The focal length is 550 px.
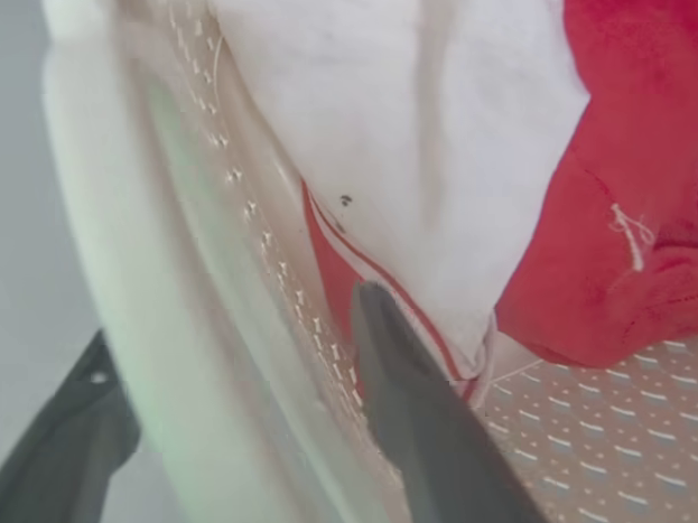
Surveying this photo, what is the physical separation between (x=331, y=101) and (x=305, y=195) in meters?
0.034

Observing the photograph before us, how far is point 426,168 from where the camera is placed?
19.2 centimetres

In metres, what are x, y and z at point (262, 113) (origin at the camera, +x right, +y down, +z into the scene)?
(-0.030, -0.051, 0.189)

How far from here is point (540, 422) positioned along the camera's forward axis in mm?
222

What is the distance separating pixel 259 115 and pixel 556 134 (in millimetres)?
98

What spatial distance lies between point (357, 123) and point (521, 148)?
5.3 centimetres

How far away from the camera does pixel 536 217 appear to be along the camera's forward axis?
0.192 m

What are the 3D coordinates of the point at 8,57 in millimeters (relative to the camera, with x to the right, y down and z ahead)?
(-139, -84, 207)

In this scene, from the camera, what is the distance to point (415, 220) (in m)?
0.198

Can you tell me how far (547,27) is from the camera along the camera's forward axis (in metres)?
0.176

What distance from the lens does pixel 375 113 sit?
0.627ft

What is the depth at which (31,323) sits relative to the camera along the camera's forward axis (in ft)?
0.726

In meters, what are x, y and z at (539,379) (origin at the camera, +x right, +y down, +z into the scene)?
(0.079, 0.050, 0.243)

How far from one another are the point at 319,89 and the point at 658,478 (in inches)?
6.72

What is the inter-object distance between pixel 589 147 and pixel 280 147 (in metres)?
0.101

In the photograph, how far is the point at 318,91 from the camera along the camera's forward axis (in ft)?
0.617

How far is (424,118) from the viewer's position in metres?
0.189

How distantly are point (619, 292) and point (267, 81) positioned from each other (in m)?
0.140
